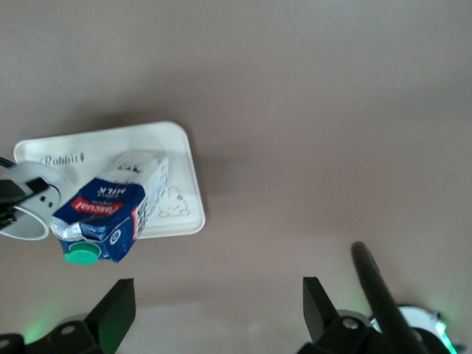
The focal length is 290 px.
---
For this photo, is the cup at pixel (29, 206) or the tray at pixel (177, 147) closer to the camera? The cup.
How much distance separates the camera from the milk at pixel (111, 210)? 31.8 cm.
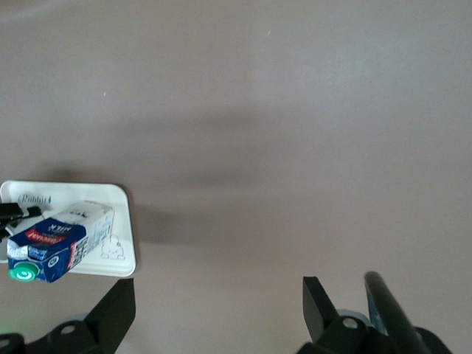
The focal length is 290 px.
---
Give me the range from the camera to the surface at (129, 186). 59.6 cm.
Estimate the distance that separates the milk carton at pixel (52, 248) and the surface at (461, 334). 77.9 cm.
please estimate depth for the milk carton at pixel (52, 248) 44.0 cm.
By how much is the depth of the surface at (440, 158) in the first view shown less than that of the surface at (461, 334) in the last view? 9.7 cm.
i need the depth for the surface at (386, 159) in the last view 50.1 cm.
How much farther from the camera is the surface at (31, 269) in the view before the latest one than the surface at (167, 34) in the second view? 11.9 cm.
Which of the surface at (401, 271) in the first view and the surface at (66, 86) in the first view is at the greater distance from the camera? The surface at (401, 271) in the first view.
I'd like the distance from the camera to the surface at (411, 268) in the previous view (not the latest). 58.7 cm.
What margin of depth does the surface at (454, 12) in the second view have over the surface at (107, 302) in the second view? 30.2 cm.
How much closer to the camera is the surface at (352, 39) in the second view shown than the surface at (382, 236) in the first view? 9.7 cm.
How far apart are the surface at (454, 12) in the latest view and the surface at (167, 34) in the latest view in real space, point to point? 45.4 cm.
